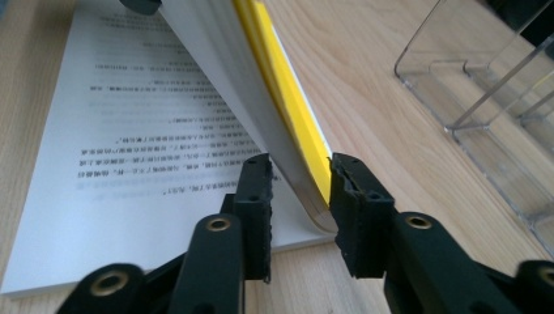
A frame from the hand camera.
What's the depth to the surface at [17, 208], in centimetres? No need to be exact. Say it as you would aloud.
twelve centimetres
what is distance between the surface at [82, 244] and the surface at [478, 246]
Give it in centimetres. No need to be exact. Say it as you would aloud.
twenty-one centimetres
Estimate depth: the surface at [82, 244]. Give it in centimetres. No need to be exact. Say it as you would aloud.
ten centimetres
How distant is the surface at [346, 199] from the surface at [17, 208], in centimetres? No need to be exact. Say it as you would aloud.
fourteen centimetres
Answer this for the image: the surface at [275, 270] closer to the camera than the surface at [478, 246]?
yes
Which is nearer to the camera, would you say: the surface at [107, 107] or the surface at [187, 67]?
the surface at [107, 107]
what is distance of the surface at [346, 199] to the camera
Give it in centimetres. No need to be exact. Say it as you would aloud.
eight centimetres
